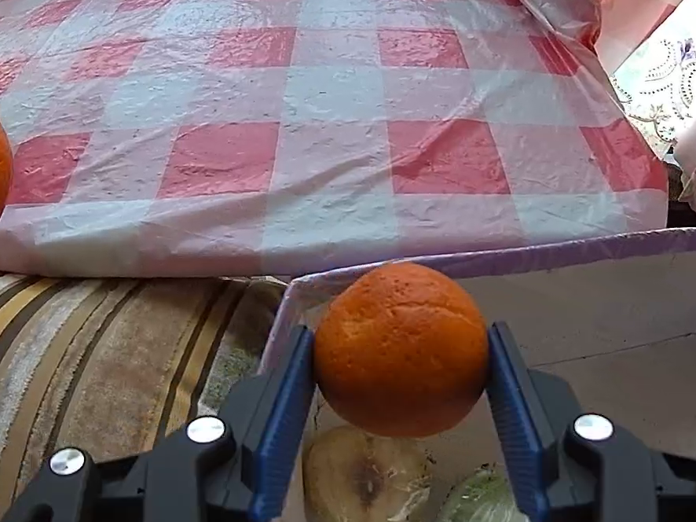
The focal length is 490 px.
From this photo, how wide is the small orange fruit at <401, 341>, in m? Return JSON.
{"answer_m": 0.04}
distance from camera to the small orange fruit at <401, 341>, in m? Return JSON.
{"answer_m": 0.10}
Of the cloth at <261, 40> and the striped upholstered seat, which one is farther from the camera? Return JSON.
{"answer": "cloth"}
